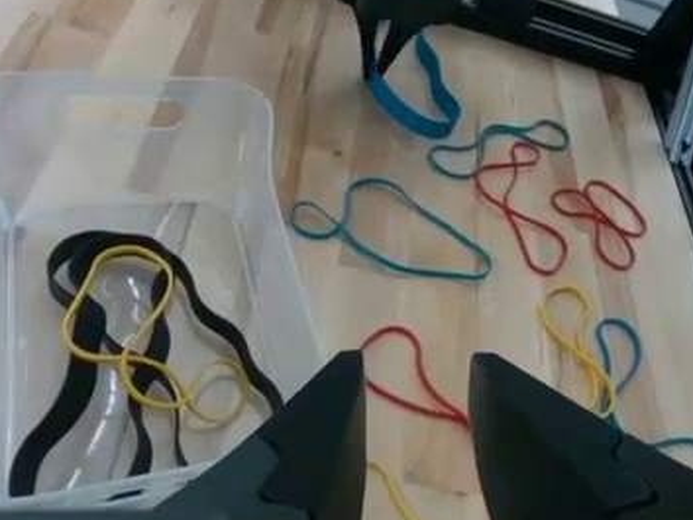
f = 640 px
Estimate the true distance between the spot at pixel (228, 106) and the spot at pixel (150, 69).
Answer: 124 mm
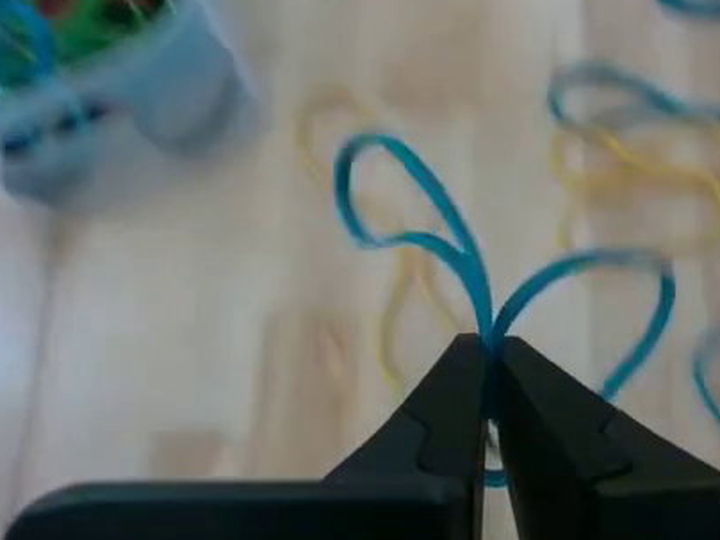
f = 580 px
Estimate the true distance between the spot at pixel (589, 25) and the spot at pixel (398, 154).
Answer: 101 mm
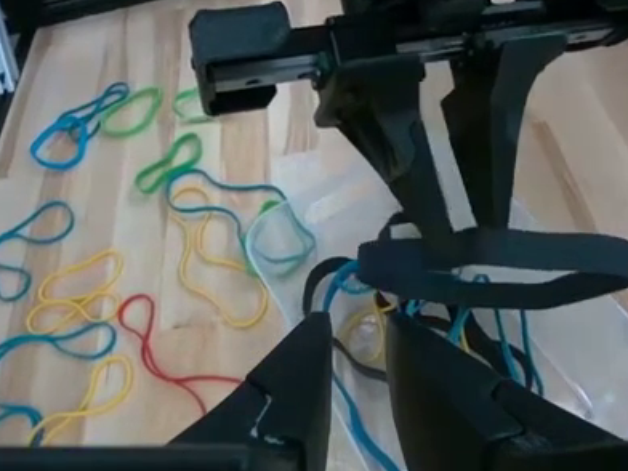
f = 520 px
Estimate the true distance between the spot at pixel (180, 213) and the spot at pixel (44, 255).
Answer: 116 mm
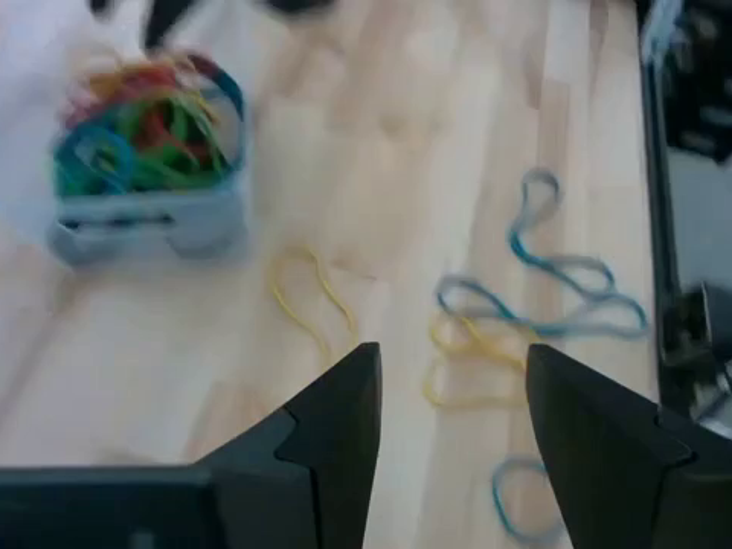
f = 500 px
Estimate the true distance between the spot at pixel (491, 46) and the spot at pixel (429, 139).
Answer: 143 mm
